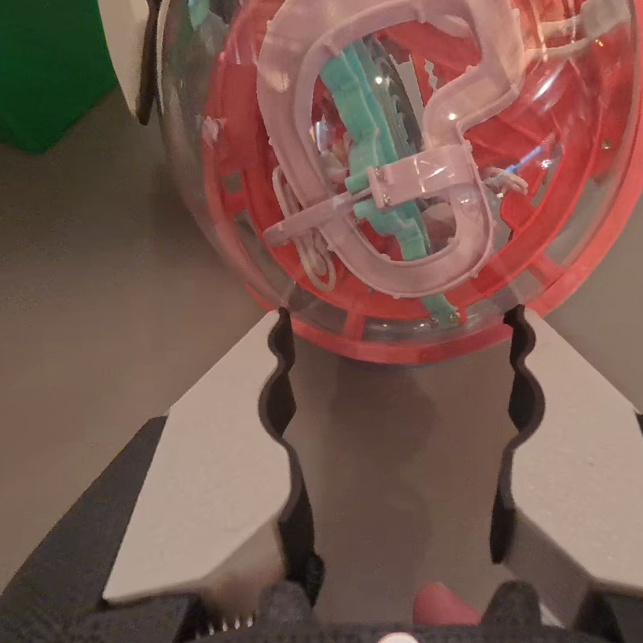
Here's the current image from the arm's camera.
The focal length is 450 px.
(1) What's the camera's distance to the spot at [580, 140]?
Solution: Around 4.3 inches.
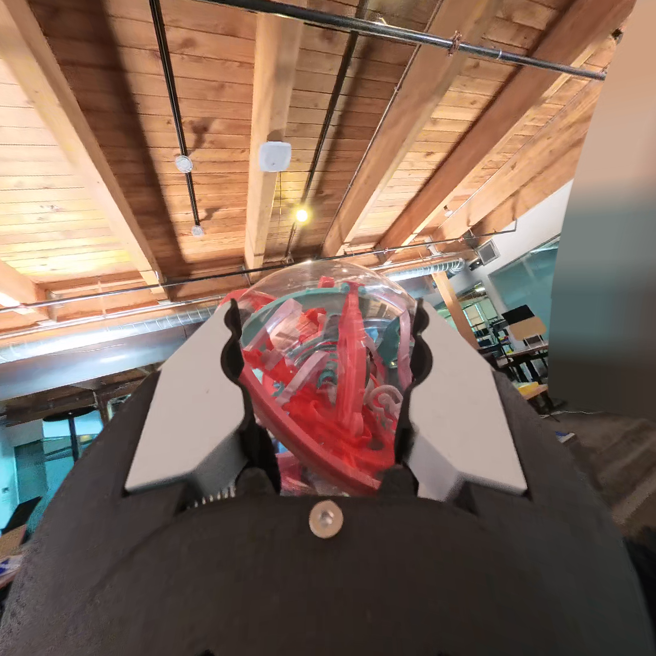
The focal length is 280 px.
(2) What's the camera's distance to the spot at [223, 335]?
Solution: Around 4.1 inches.
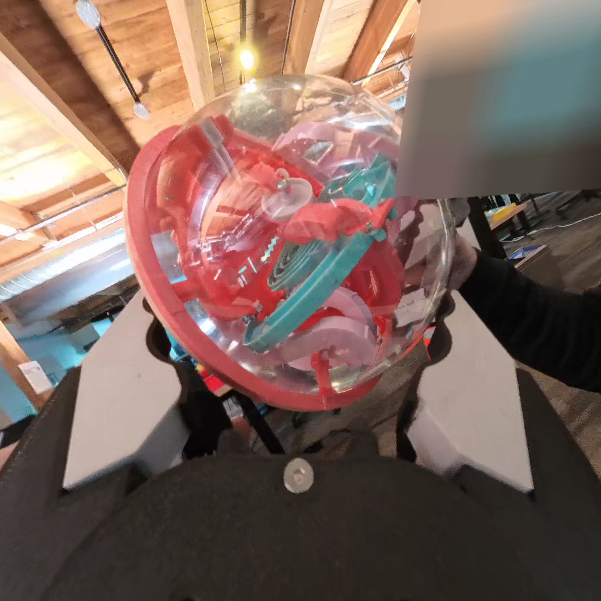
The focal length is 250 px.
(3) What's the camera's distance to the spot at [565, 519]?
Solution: Around 1.8 inches.
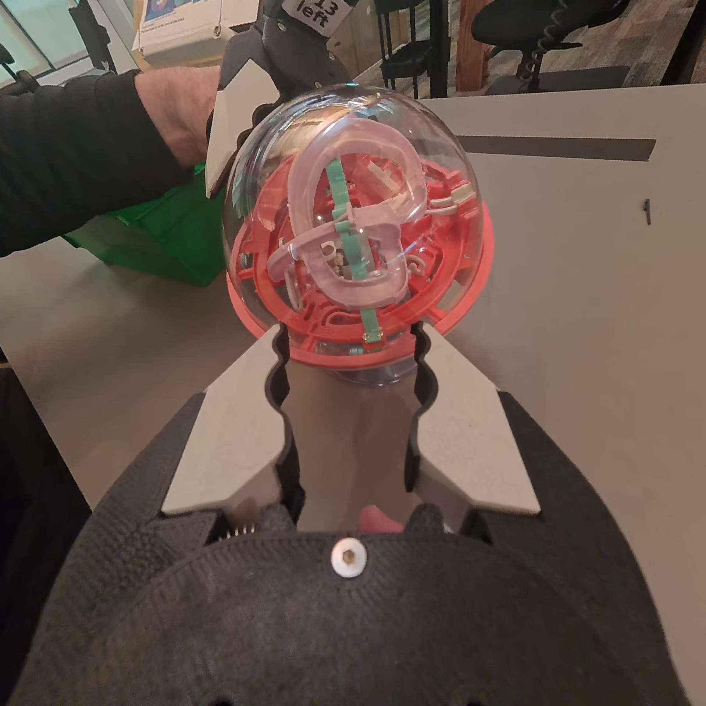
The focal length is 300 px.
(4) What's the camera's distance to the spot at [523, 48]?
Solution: Around 51.4 inches.
